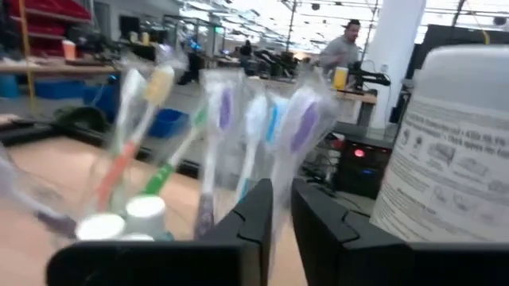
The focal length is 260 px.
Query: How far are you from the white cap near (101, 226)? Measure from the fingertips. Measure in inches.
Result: 3.9 in
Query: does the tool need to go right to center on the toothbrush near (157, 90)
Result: no
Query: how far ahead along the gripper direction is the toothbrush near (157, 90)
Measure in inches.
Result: 4.2 in
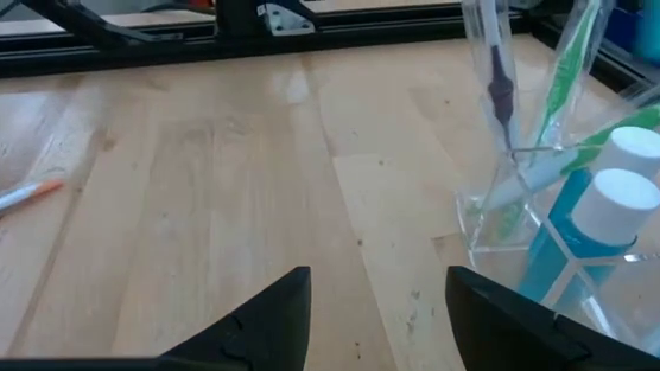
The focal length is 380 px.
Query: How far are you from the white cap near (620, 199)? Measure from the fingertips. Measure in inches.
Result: 3.7 in
